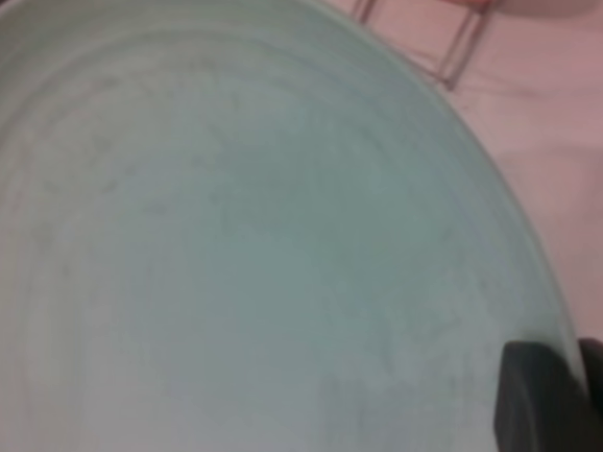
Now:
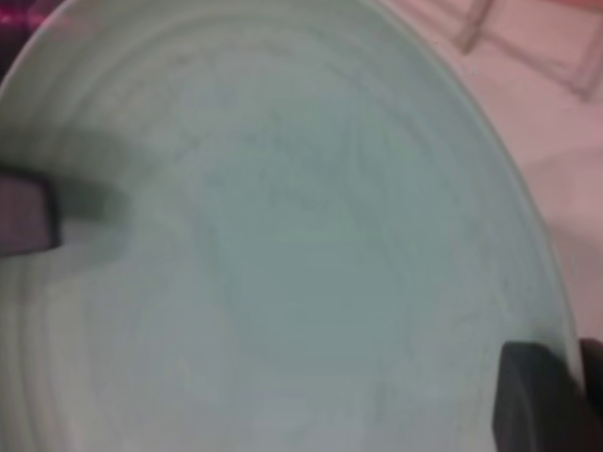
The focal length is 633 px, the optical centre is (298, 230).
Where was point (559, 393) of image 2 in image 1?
on the gripper
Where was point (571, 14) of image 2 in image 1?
[440, 8]
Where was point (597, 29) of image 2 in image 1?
[461, 23]
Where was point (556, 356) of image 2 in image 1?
on the gripper
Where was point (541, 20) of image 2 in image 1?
[415, 15]
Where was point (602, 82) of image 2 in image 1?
[466, 72]
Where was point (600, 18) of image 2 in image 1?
[464, 12]
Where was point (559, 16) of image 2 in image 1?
[430, 11]
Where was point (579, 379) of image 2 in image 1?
on the gripper
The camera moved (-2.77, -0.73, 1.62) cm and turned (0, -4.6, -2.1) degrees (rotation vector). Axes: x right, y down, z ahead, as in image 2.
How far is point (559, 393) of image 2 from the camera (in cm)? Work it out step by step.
Same point in image 1: it moves with the camera, so can't triangulate
Depth ≈ 10.3 cm
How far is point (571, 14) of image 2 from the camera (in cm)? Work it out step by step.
Same point in image 1: (440, 8)
Lens distortion: small
With the camera's turn undone = (440, 8) rotated by (0, 4.6, 2.1) degrees = (503, 9)
Disparity in x = 503 - 571 = -68 px
Pixels from centre = 503 - 298 = 205 px
Depth = (focal length * move right - pixels from centre * move ahead) / disparity = (633 * (-2.77) - 205 * 1.62) / (-68) = (-1753.41 - 332.1) / (-68) = -2085.51 / (-68) = 30.7 cm
